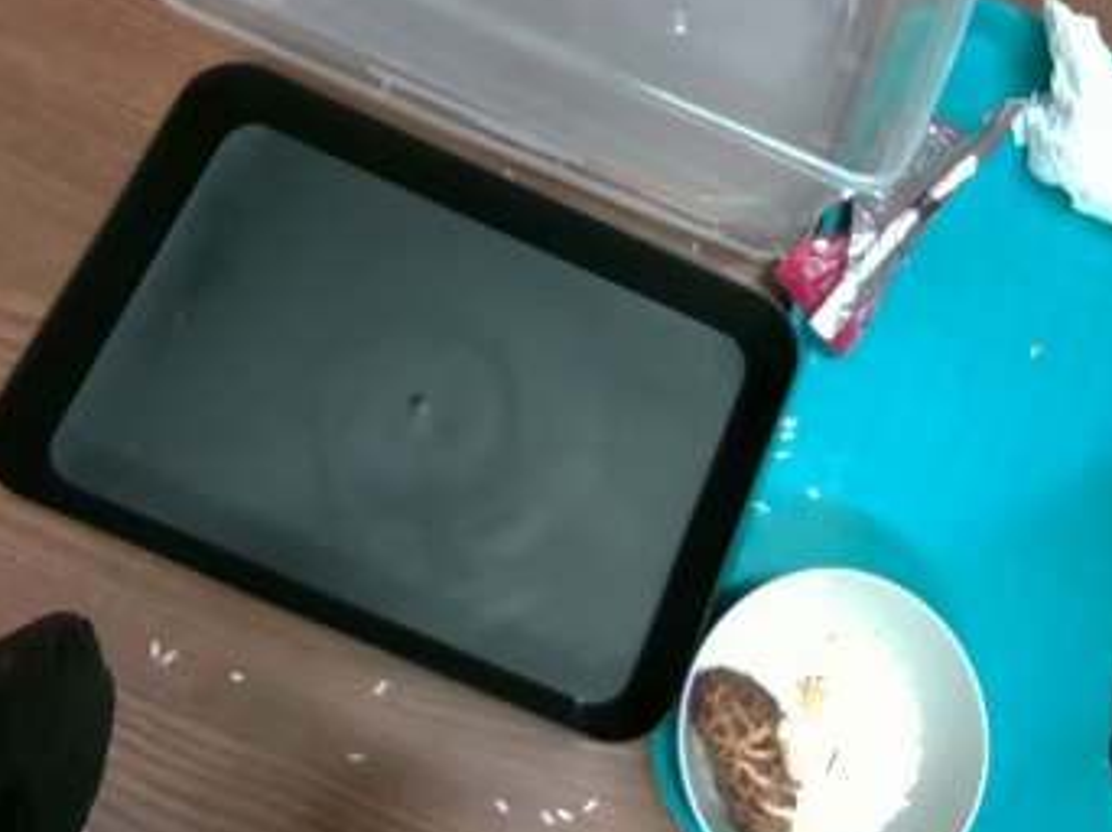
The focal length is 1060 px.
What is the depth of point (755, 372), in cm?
46.2
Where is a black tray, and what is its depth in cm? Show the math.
Pixel: (388, 391)
Edges: (85, 256), (732, 535)
Size in pixels = √((732 − 85)² + (535 − 256)²) = 705 px
Physical size ≈ 28.5 cm
Distance = focal length × physical size ÷ size in pixels = 1060 × 28.5 ÷ 705 = 42.9 cm
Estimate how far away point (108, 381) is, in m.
0.413
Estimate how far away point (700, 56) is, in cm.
49.4
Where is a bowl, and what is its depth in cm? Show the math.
Pixel: (820, 606)
Edges: (677, 726), (986, 726)
Size in pixels = 986 − 677 = 309 px
Physical size ≈ 12.4 cm
Distance = focal length × physical size ÷ size in pixels = 1060 × 12.4 ÷ 309 = 42.5 cm
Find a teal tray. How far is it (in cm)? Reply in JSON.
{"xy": [1074, 482], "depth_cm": 47.9}
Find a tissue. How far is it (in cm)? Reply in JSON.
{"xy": [1094, 131], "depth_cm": 48.7}
